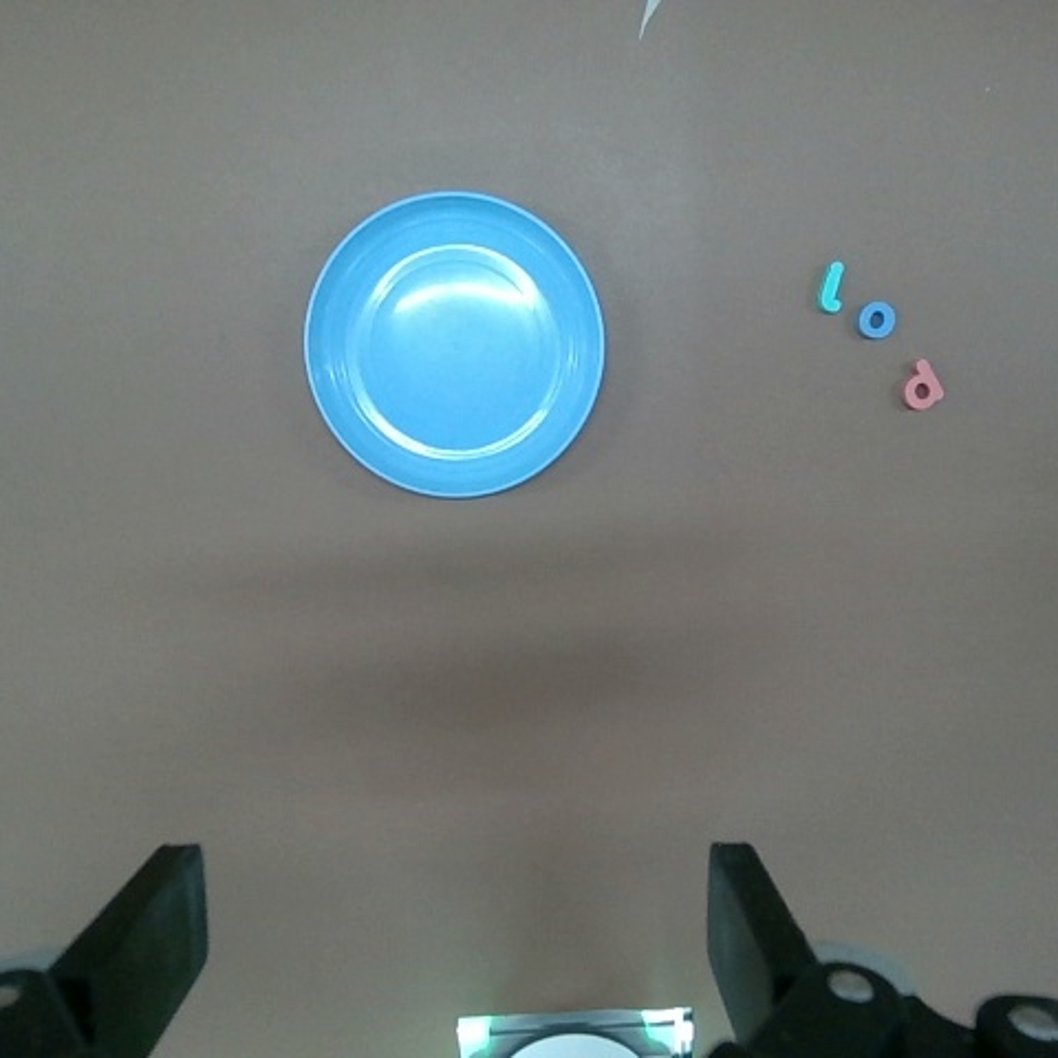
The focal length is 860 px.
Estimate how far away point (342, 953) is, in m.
0.685
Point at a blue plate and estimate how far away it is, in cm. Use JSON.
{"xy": [455, 329], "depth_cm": 58.1}
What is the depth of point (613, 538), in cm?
62.0
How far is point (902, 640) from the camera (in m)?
0.641
